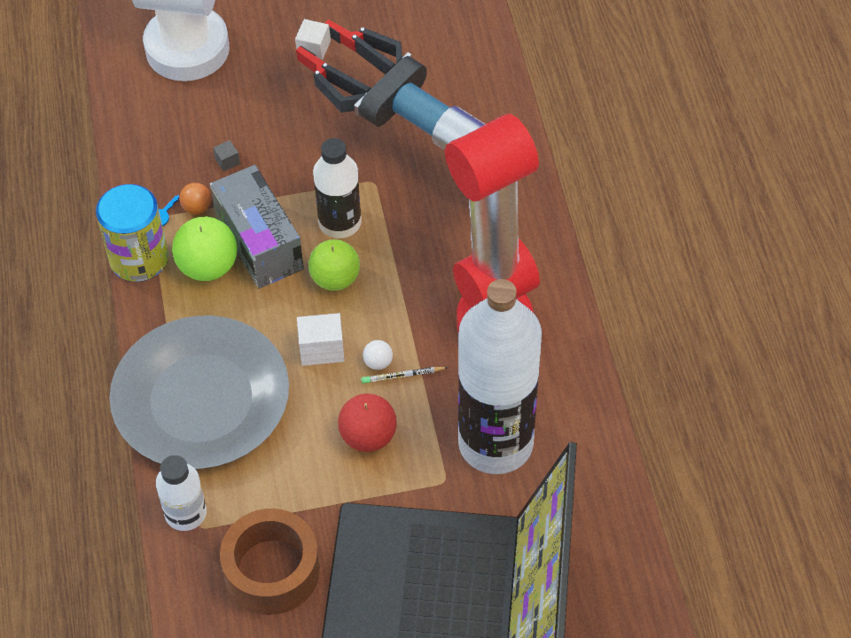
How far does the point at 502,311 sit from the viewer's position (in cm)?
187.3

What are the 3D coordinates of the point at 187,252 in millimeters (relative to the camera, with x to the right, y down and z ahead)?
(-289, -80, 2207)

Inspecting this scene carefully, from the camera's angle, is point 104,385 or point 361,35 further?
point 104,385

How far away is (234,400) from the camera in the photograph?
2.16 metres

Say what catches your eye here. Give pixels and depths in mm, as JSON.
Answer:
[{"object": "ball", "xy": [195, 198], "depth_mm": 2286}, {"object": "box", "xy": [258, 226], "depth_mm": 2219}]

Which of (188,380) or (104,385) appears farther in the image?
(104,385)

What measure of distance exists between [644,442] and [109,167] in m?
1.20

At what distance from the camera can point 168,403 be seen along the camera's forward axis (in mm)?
2157

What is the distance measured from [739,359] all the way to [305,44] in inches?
49.92

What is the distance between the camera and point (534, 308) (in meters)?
2.23

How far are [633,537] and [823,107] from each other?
1.75 metres

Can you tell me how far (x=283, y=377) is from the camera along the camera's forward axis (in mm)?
2156

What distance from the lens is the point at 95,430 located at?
3193 millimetres

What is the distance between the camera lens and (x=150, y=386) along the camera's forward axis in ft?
7.12

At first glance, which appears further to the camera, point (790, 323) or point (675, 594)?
point (790, 323)

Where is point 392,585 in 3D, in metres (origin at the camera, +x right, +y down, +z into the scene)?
(-0.037, 0.295, 2.015)

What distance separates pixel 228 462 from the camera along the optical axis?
82.37 inches

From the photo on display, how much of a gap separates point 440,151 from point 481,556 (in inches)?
23.20
